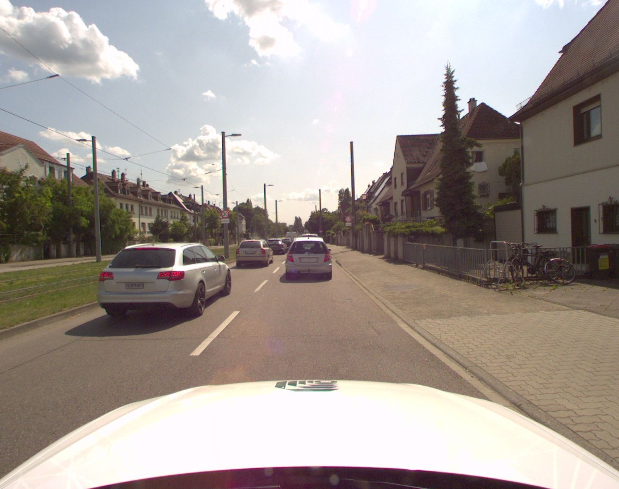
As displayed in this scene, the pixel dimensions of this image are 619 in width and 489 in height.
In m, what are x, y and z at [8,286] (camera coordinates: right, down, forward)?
(-10.38, 1.42, 12.88)

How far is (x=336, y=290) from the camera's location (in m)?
10.9

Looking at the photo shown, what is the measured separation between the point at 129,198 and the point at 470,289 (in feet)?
202

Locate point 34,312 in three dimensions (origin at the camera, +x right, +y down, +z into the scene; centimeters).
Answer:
(-529, 129, 721)

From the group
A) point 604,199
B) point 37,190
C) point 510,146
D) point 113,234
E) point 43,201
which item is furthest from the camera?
point 113,234

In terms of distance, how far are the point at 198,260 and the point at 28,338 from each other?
3.35 meters

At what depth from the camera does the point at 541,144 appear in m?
15.0

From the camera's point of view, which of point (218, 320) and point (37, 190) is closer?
point (218, 320)

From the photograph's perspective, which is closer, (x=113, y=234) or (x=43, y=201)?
(x=43, y=201)

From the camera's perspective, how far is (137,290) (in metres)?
6.45

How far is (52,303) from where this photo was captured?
326 inches

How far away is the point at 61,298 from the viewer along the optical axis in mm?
9144

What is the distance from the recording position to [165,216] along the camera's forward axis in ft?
257

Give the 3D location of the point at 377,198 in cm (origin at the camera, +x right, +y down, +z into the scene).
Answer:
(980, -660, 5527)

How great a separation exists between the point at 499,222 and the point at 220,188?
678 inches

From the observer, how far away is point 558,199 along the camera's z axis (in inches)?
555

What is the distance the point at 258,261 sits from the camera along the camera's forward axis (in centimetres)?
1941

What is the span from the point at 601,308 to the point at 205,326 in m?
7.10

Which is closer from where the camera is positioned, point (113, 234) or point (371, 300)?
point (371, 300)

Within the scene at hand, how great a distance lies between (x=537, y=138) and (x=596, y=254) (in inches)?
269

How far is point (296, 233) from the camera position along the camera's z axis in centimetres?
6428

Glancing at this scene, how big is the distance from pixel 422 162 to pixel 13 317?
3392 centimetres

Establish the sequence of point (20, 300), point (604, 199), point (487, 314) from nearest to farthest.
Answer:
point (487, 314), point (20, 300), point (604, 199)
